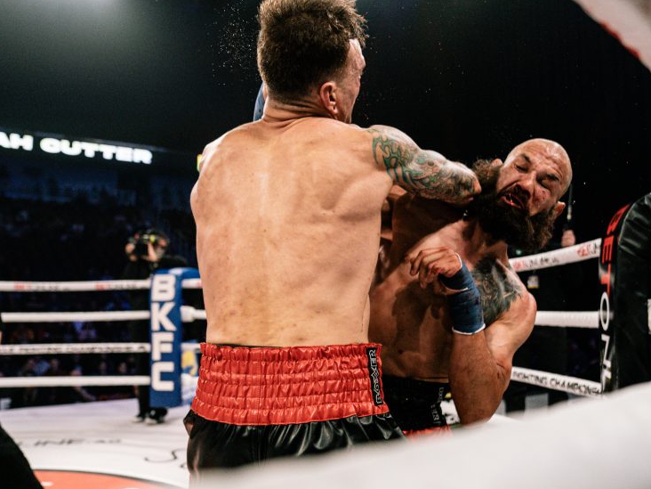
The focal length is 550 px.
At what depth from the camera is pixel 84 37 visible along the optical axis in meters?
8.08

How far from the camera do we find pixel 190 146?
30.2 feet

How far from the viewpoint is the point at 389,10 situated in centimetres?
738

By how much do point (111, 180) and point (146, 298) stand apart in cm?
593

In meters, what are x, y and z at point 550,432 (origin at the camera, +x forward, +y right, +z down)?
(0.24, 0.10, 0.09)

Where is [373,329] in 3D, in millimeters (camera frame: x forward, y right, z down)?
(1583, 138, 244)

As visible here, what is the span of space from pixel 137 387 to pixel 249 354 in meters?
3.47

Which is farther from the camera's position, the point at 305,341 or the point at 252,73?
the point at 252,73

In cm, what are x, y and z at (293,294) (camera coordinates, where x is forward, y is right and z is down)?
(108, -6, 10)

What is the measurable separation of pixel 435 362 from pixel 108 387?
20.7ft

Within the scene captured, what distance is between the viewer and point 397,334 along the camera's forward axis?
1560 millimetres

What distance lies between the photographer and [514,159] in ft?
5.44

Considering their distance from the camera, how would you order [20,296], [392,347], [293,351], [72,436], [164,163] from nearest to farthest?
[293,351] < [392,347] < [72,436] < [20,296] < [164,163]

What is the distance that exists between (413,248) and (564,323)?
1.10 metres

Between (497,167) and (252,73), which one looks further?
(252,73)

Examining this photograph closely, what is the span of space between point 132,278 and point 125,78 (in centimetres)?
506

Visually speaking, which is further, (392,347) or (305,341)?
(392,347)

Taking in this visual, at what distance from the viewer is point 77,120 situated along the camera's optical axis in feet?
28.4

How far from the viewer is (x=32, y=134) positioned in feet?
27.8

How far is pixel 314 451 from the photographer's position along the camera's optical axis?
1014 millimetres

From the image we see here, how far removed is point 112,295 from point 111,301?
0.11 m

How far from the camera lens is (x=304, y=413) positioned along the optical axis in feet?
3.44

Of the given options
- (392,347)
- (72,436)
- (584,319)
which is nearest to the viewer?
(392,347)
